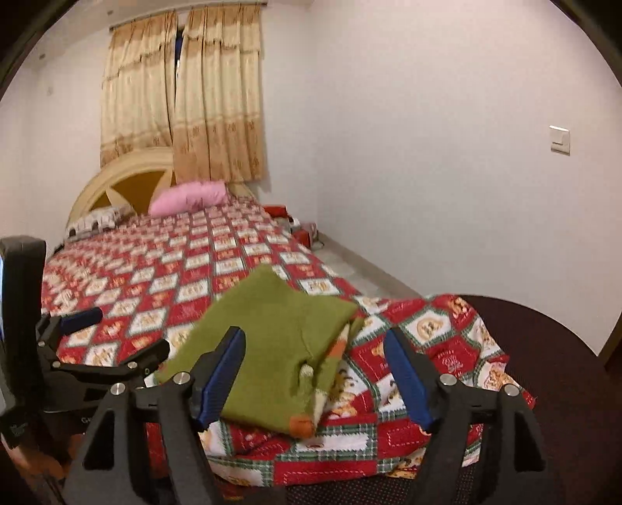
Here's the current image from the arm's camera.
What's the extra depth of the pink pillow at column 191, row 196 beyond the white wall at column 427, row 155 in cm? Round it. Say it as you would aloud. Answer: thirty-two centimetres
The spot at pixel column 243, row 204 is how far from the pink pillow at column 191, row 196 in cm? Round it. Say it as you would aloud. Answer: thirty-six centimetres
Say whether the spot at pixel column 428, row 167 sits closer to the lens than the sweater at column 272, row 350 does. Answer: no
Nearer to camera: the spot at pixel column 184, row 260, or the spot at pixel column 374, row 377? Answer: the spot at pixel column 374, row 377
Looking at this photo, what's the depth of the spot at pixel column 311, row 143 in cm? Round it. Say it as you would aloud. Answer: two hundred two centimetres
Any idea how far the white wall at column 427, row 155 is from the sweater at column 272, row 350 in cm? Round it. Say it as you would aloud. Answer: one hundred seventeen centimetres
The spot at pixel column 296, row 161 — depth in cm? Round it. Say it as you would aloud. Answer: two hundred five centimetres
The spot at pixel column 243, row 204 and the spot at pixel column 320, row 372: which is further from the camera? Answer: the spot at pixel column 243, row 204
